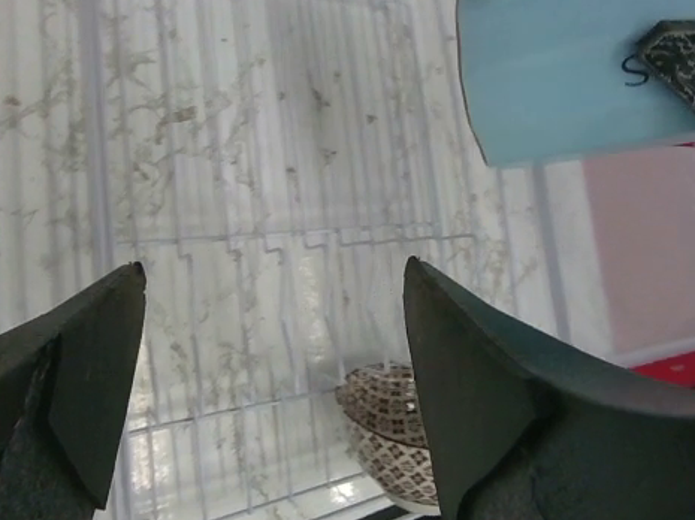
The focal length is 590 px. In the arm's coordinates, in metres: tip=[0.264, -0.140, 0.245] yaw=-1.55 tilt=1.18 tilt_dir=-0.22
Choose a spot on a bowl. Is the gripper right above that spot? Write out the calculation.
Bowl: at (398, 426)
Where the gripper would land: (80, 314)
Offset right in the picture ≈ 0.169 m
Offset up in the picture ≈ -0.065 m
Picture right, in the arm's axes = (cos(yaw), sin(yaw)) = (cos(-1.55), sin(-1.55)) = (0.021, -1.000)
Picture up, in the arm's axes = (-sin(yaw), cos(yaw)) = (1.000, 0.021)
Move = offset right × picture right + offset up × picture up = 0.169 × (0.021, -1.000) + (-0.065) × (1.000, 0.021) = (-0.061, -0.170) m
New position = tip + move = (0.264, -0.140) + (-0.061, -0.170) = (0.203, -0.310) m
Distance to move = √((-0.061)² + (-0.170)²) = 0.181 m
Lined up (within 0.02 m)? 0.181 ≥ 0.02, so no
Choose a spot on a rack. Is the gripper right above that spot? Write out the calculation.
Rack: at (241, 142)
Where the gripper would land: (80, 314)
Offset right in the picture ≈ 0.102 m
Offset up in the picture ≈ 0.124 m
Picture right, in the arm's axes = (cos(yaw), sin(yaw)) = (cos(-1.55), sin(-1.55)) = (0.021, -1.000)
Picture up, in the arm's axes = (-sin(yaw), cos(yaw)) = (1.000, 0.021)
Move = offset right × picture right + offset up × picture up = 0.102 × (0.021, -1.000) + 0.124 × (1.000, 0.021) = (0.126, -0.099) m
New position = tip + move = (0.264, -0.140) + (0.126, -0.099) = (0.390, -0.239) m
Distance to move = √(0.126² + (-0.099)²) = 0.160 m
Lined up (within 0.02 m)? 0.160 ≥ 0.02, so no
